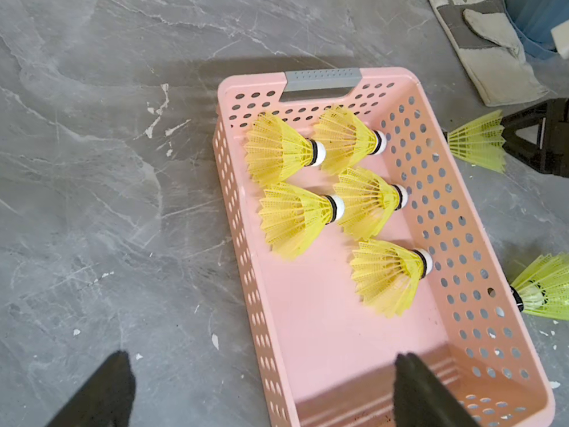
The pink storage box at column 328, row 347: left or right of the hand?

Right

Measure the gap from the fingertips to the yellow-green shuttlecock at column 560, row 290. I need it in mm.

420 mm

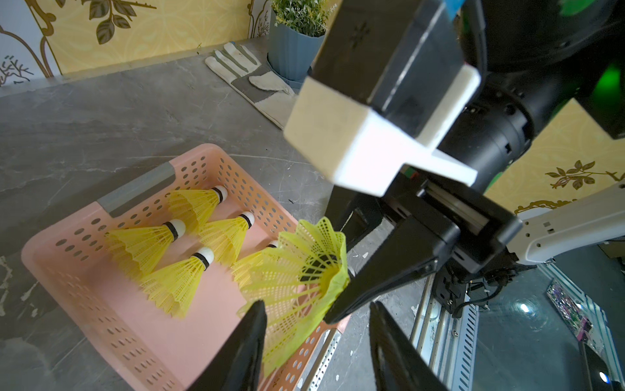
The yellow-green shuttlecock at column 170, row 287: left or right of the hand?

Left

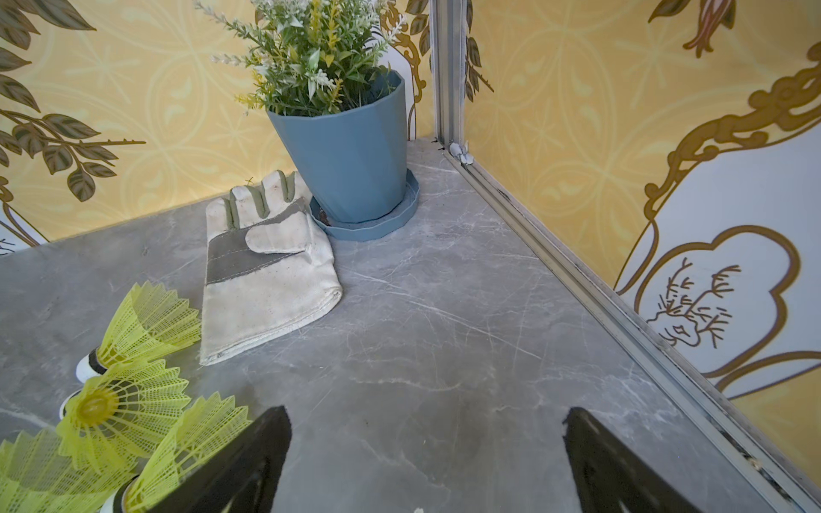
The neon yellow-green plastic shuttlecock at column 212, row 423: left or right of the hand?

Left

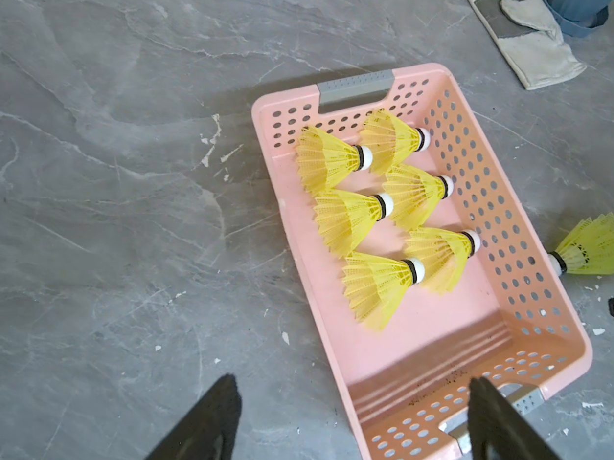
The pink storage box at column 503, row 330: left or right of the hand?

Right

